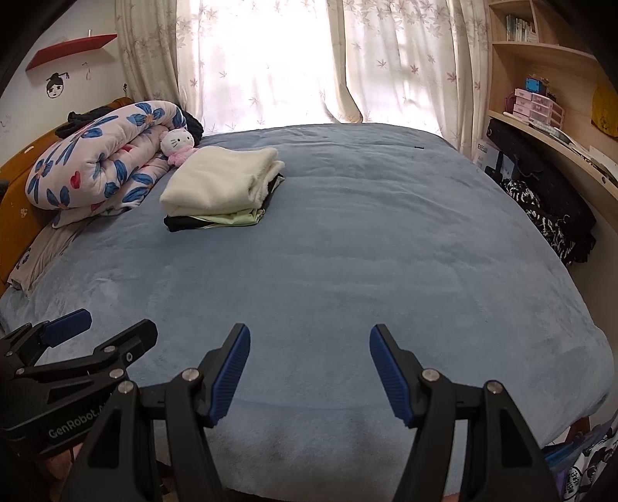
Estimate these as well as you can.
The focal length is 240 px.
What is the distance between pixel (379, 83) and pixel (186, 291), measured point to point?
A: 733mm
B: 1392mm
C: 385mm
B
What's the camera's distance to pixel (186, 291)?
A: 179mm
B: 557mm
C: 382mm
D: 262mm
C
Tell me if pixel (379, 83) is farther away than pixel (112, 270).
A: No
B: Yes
B
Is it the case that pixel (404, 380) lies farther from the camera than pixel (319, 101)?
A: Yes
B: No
B
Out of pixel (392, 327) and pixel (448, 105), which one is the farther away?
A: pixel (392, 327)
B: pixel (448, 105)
B
